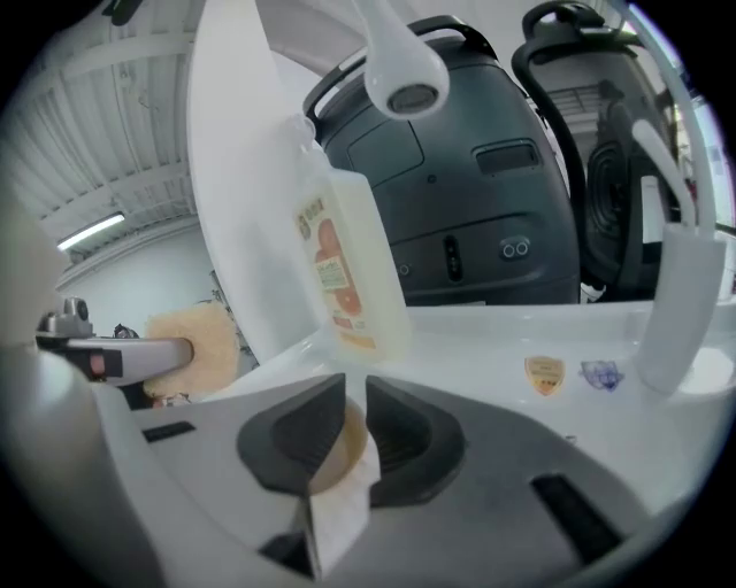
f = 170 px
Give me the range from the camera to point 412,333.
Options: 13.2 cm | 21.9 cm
21.9 cm
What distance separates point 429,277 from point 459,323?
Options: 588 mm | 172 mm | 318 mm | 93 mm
172 mm
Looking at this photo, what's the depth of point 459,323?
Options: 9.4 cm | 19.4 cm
19.4 cm
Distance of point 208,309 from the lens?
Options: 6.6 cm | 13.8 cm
13.8 cm
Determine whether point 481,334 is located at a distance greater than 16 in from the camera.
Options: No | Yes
No
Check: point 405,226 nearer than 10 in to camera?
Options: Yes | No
No
